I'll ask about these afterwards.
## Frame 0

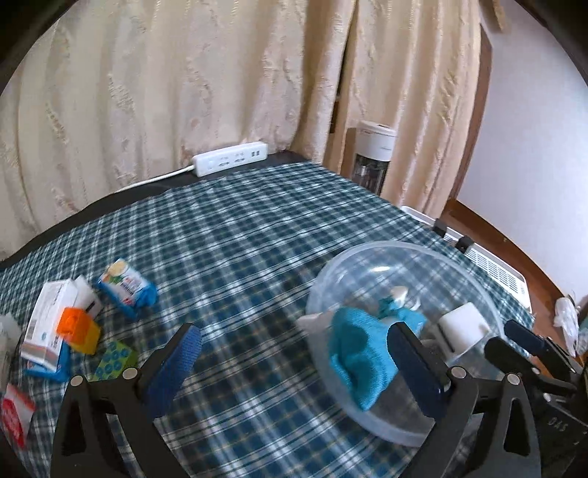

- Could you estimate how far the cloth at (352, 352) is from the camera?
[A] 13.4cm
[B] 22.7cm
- [A]
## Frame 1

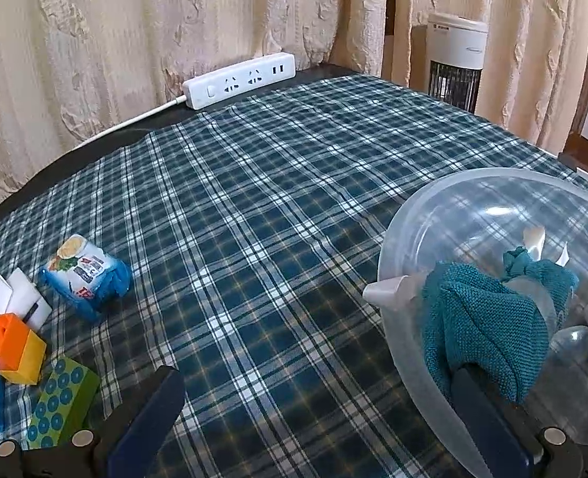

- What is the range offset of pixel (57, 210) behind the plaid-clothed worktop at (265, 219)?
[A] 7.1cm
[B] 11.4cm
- [A]
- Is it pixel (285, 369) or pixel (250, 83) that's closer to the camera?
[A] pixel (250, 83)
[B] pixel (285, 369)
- [B]
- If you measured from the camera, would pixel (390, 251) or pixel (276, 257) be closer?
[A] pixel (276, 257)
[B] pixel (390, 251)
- [B]
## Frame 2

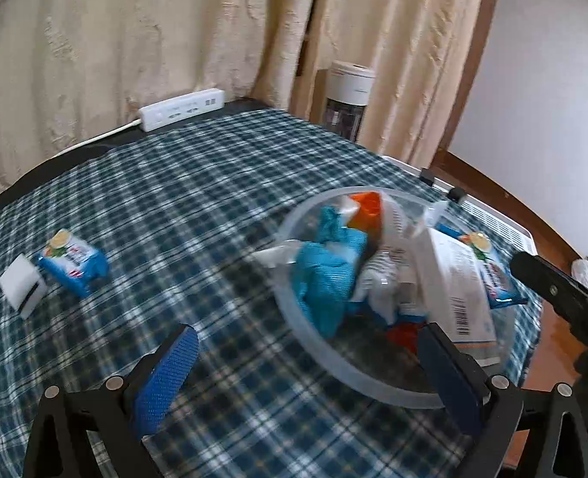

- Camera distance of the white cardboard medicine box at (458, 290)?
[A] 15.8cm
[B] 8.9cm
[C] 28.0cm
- [A]
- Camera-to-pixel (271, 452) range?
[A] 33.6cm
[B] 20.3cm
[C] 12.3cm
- [C]
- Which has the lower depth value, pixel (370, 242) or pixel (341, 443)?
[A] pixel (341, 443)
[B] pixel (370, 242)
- [A]
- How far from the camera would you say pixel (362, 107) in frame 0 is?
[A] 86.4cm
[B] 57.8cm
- [B]
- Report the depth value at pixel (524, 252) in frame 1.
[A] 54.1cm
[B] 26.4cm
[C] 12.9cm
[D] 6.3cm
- [C]
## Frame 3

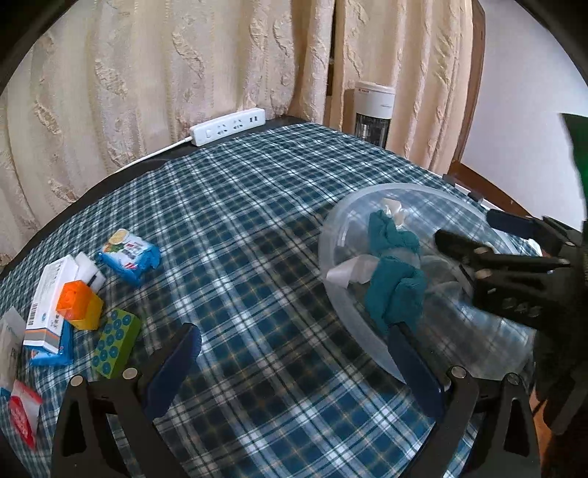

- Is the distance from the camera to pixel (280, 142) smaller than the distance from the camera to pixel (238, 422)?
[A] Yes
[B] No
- [B]
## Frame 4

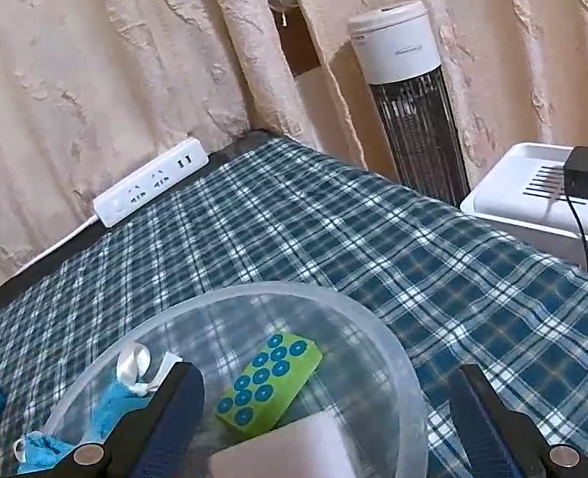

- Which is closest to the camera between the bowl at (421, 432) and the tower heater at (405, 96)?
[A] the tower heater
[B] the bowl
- [B]
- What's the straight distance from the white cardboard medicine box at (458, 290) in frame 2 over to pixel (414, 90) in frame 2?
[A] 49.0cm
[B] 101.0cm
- [B]
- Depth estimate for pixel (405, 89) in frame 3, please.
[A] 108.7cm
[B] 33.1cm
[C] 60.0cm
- [C]
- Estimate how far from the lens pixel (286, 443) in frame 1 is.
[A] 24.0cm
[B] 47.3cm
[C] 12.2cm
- [C]
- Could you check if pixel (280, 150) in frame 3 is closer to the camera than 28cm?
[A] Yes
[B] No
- [B]
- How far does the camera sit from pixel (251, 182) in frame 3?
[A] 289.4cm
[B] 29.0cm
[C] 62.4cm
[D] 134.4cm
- [B]
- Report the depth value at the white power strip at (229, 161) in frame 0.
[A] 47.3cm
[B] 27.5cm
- [A]
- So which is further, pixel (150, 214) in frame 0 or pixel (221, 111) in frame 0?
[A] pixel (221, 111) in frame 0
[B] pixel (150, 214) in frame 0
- [A]
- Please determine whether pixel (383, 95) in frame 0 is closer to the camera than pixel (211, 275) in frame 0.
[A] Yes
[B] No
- [B]
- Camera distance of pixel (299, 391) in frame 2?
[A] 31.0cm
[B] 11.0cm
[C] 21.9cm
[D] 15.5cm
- [D]
